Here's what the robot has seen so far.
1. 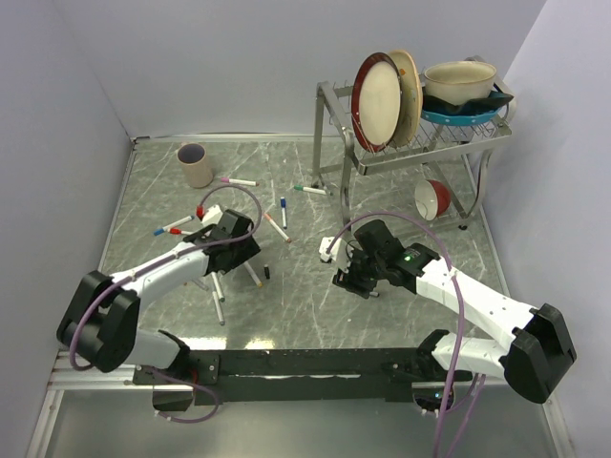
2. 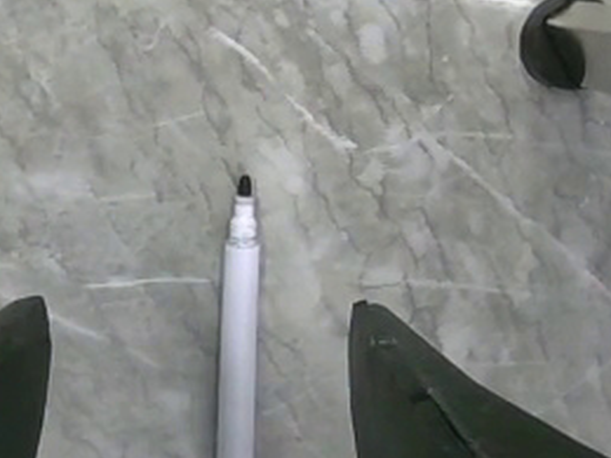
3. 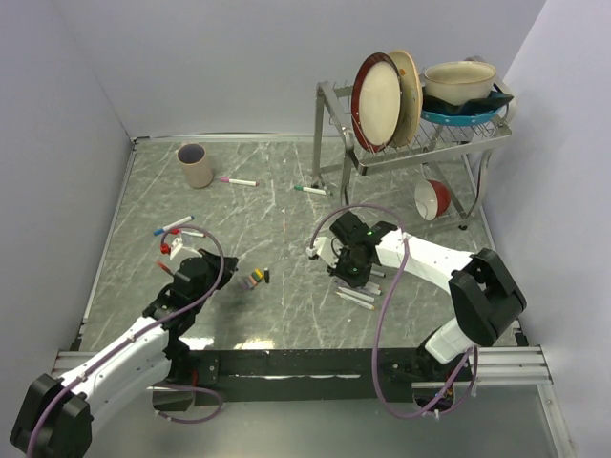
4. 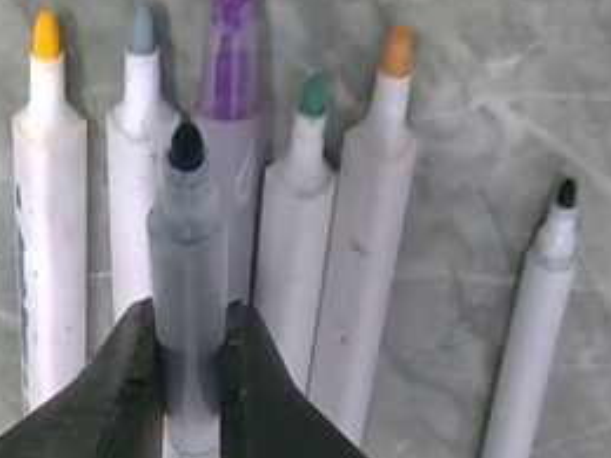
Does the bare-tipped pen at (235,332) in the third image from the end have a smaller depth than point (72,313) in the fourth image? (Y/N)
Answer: N
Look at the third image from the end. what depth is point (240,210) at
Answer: 23 cm
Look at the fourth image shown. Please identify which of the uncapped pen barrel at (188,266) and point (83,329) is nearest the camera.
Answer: the uncapped pen barrel at (188,266)
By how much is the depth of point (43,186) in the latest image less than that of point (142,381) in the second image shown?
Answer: 9 cm
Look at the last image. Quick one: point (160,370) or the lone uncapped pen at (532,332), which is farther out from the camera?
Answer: the lone uncapped pen at (532,332)
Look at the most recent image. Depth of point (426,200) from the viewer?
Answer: 17 cm
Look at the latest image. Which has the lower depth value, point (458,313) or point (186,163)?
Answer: point (186,163)
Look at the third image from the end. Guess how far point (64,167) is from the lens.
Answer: 22 cm
